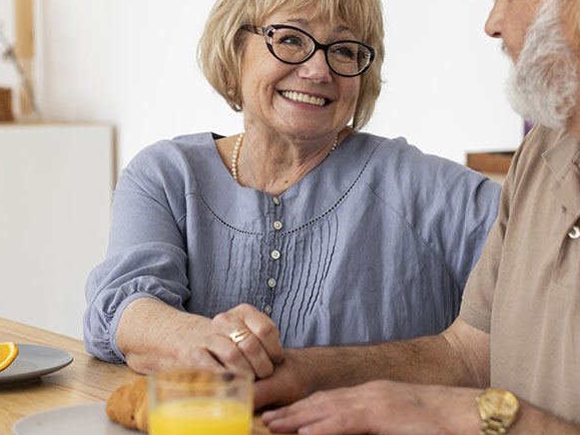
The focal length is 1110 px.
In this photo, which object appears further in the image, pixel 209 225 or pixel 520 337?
pixel 209 225

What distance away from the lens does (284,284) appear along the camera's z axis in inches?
72.9

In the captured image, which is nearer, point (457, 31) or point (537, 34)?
point (537, 34)

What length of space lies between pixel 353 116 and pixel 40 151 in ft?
8.25

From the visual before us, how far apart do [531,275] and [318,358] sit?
0.99 feet

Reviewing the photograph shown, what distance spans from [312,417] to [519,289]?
1.33ft

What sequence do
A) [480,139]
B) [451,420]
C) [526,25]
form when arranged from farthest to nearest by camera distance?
[480,139], [526,25], [451,420]

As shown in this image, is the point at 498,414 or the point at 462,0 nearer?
the point at 498,414

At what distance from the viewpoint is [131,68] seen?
4.39 meters

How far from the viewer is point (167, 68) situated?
4.21m

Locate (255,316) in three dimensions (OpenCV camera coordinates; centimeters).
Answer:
(-4, 13, 141)

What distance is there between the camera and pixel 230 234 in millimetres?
1870

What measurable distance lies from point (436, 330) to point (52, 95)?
3.31 metres

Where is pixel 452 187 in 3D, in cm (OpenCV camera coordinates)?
(28, -5, 191)

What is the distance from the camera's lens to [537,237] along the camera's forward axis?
1.48 meters

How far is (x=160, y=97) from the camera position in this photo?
14.0ft

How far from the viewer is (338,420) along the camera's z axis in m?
1.21

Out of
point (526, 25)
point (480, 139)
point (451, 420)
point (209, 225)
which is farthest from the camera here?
point (480, 139)

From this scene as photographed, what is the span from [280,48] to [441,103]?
1881mm

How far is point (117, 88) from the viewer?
4478 mm

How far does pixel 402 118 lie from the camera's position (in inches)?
152

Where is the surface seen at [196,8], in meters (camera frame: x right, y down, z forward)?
(-0.34, -0.76, 4.01)

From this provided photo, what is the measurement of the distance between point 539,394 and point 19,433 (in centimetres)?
67
